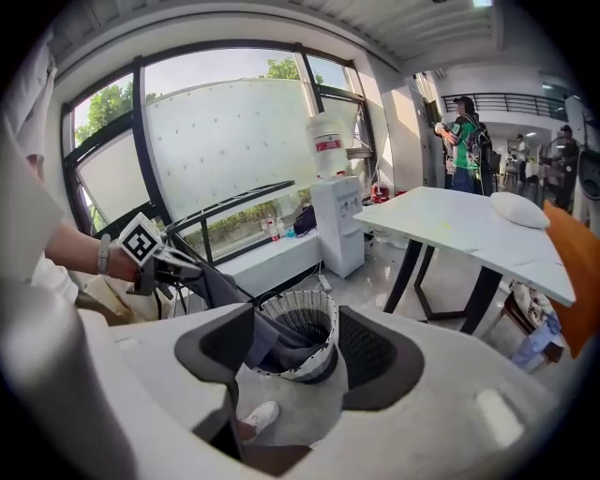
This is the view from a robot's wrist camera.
Query: Estimate how far from the lens the point at column 283, row 262 is. I need it in m. Roughly is fine. Digits only.
Result: 1.2
Query: What is the distance between the camera and the point at column 383, row 271 in m? Roughly is fine. Digits only.
Result: 1.2
Query: what is distance of the point at column 200, row 240 to the camera
I need it in m. Roughly is fine. Digits only.
Result: 1.2
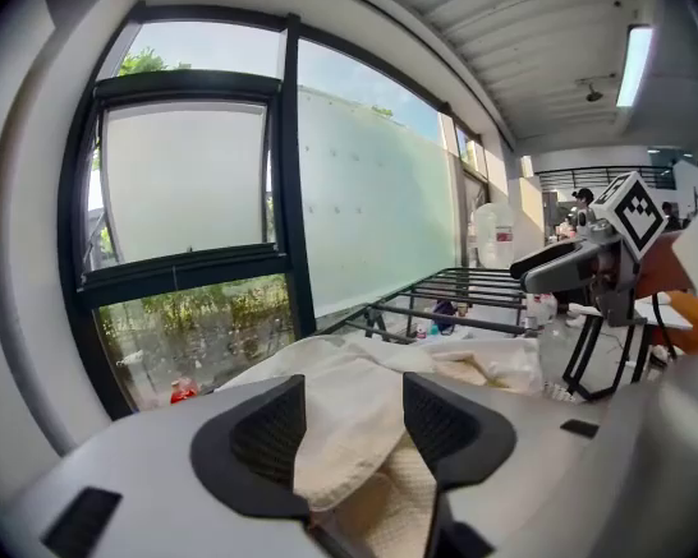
Query: Estimate how far from the lens the point at column 180, row 339 is. I need it in m. Roughly is fine. Digits only.
Result: 0.7
Query: What is the distance between the camera and the point at column 298, row 270 in m? Roughly is fine. Digits only.
Result: 0.8
Query: what is distance of the point at column 482, row 169 to the camera
I need it in m. Roughly is fine. Digits only.
Result: 2.1
